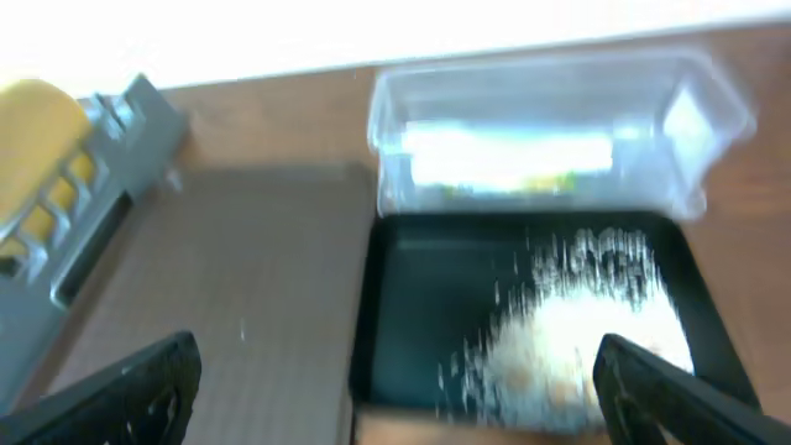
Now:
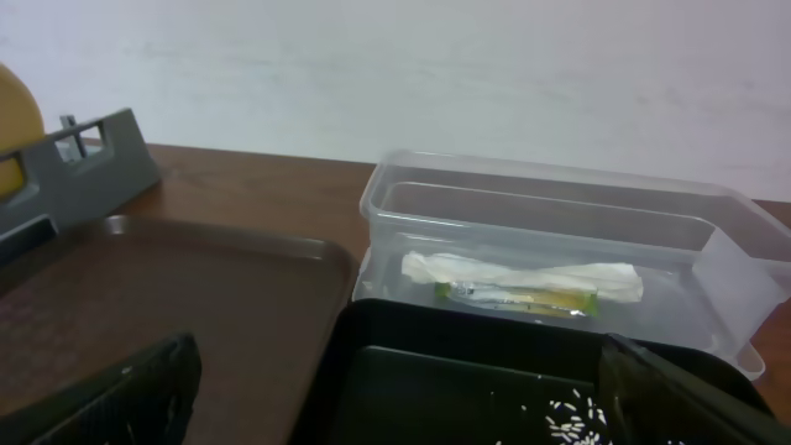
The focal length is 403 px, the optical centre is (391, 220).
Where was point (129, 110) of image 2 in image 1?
[142, 75]
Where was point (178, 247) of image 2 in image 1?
[230, 190]
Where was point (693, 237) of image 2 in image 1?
[666, 98]
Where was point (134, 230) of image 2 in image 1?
[190, 182]
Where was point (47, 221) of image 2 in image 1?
[125, 193]
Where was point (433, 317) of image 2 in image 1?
[441, 216]
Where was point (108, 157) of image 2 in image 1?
[143, 124]
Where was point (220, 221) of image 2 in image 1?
[253, 158]
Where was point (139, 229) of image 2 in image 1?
[194, 181]
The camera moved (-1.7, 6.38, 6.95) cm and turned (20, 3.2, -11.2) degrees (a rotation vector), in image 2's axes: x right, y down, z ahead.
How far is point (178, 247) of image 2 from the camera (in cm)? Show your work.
Match in image 1: (230, 190)
Lens distortion: small
Without the rotation = (230, 190) rotated by (-20, -3.2, 11.2) degrees = (195, 298)
Disparity in y = 298 - 247 = 51 px
Pixels from centre = 298 - 220 = 78 px
Depth = (focal length * move down - pixels from centre * move ahead) / disparity = (403 * 6.38 - 78 * 6.95) / 51 = (2571.14 - 542.1) / 51 = 2029.04 / 51 = 39.8 cm
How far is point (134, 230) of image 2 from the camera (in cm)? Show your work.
Match in image 1: (190, 182)
Lens distortion: small
Without the rotation = (190, 182) rotated by (-20, -3.2, 11.2) degrees = (156, 282)
Disparity in y = 282 - 230 = 52 px
Pixels from centre = 282 - 220 = 62 px
Depth = (focal length * move down - pixels from centre * move ahead) / disparity = (403 * 6.38 - 62 * 6.95) / 52 = (2571.14 - 430.9) / 52 = 2140.24 / 52 = 41.2 cm
